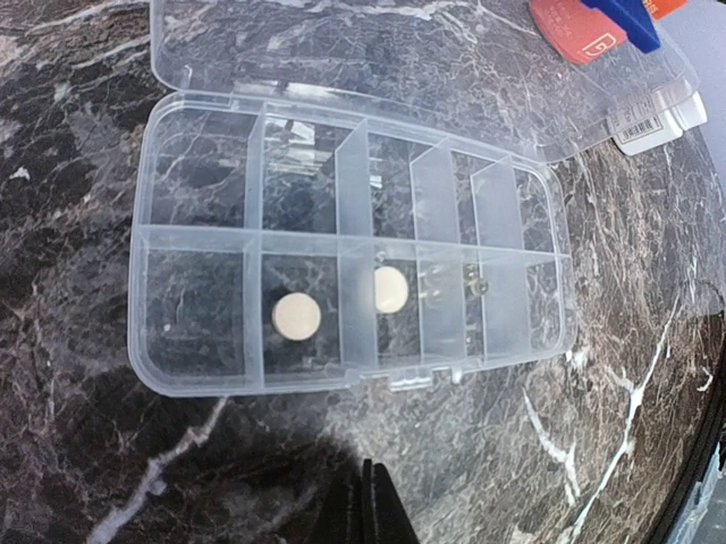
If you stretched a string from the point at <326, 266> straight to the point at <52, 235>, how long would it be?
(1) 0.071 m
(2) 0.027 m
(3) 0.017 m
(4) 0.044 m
1
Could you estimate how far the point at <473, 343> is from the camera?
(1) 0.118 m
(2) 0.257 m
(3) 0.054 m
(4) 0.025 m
1
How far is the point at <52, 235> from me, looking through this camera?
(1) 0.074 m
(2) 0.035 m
1
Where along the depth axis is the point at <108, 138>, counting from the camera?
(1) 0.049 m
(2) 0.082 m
2
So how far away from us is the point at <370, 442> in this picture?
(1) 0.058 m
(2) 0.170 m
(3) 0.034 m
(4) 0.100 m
4
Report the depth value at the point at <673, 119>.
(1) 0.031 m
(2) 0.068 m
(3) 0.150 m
3
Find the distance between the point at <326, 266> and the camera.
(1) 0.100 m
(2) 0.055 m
1
